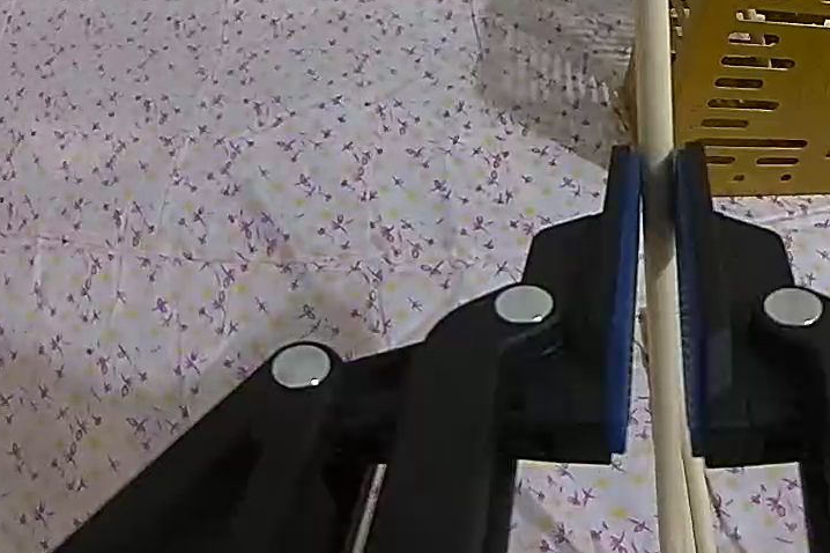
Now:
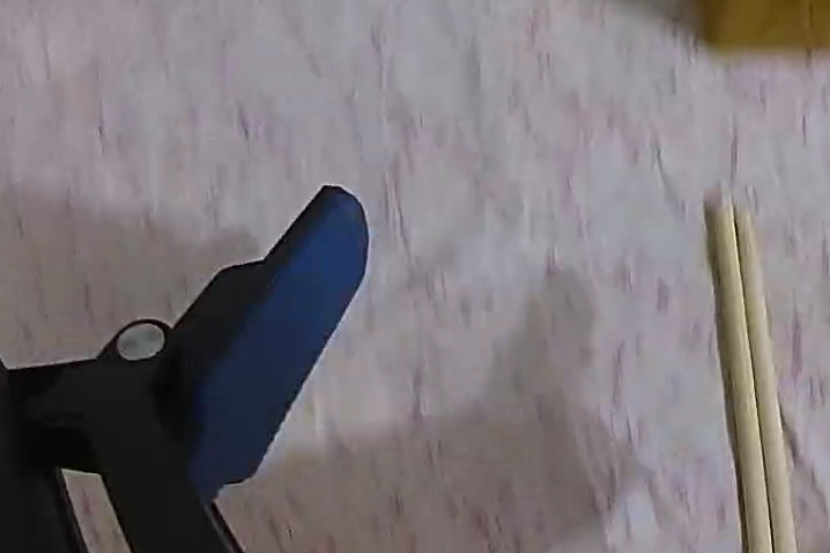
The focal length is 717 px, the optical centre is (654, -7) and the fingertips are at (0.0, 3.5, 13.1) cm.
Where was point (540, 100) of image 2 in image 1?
[500, 226]
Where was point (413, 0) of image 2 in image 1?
[391, 136]
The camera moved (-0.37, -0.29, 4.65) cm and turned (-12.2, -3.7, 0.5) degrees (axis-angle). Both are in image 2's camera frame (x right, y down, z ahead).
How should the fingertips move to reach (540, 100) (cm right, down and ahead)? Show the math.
Match in image 1: (500, 226)
Lens distortion: too large to triangulate
Depth ≈ 23.3 cm
Right of the camera = (x - centre x) * depth / focal length = (540 - 654) * 23.3 / 717 = -3.7 cm
Down from the camera = (y - centre y) * depth / focal length = (100 - (-7)) * 23.3 / 717 = 3.5 cm
From the fingertips = (right, down, depth) - fingertips = (-3.7, 3.5, 23.3) - (0.0, 3.5, 13.1) = (-3.7, 0.0, 10.2) cm
Would the fingertips close on that exact spot? no
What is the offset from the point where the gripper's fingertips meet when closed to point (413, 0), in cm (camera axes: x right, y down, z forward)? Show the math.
Match in image 1: (391, 136)
Lens distortion: too large to triangulate
Depth ≈ 25.2 cm
Right of the camera ≈ -8.8 cm
Down from the camera ≈ 0.2 cm
From the fingertips = (right, down, depth) - fingertips = (-8.8, 0.2, 25.2) - (0.0, 3.5, 13.1) = (-8.8, -3.3, 12.1) cm
Would the fingertips close on that exact spot? no
